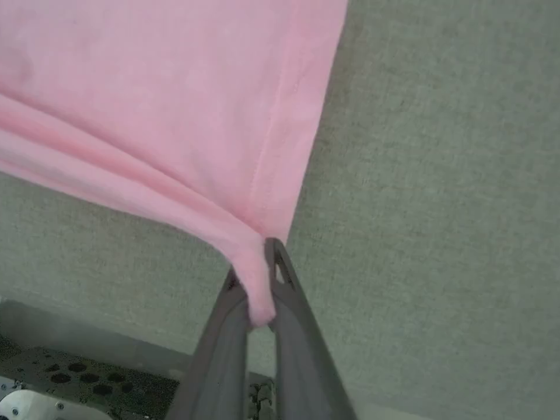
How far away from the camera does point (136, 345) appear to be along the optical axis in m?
0.138

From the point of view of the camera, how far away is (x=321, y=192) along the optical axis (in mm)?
126

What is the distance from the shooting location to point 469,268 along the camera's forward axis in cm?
12.9

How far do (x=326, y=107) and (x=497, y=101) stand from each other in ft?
0.238

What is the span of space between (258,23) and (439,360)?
165 millimetres

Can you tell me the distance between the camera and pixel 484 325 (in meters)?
0.131

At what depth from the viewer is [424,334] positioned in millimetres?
131

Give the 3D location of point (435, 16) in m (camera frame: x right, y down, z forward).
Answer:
(0.066, -0.082, 0.123)

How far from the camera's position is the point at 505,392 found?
0.133 meters

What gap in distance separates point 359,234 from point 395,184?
0.027 metres

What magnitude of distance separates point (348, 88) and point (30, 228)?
6.37 inches

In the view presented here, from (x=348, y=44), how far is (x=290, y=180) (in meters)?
0.063

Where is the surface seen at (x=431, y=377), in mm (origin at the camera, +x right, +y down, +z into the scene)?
(69, 76, 133)

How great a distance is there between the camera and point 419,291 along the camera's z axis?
130mm

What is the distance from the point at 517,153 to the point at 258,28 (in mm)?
121

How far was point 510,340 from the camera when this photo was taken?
13.1 cm

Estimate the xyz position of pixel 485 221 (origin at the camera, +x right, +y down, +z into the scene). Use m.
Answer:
(0.087, 0.005, 0.127)

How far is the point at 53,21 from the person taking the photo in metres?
0.112
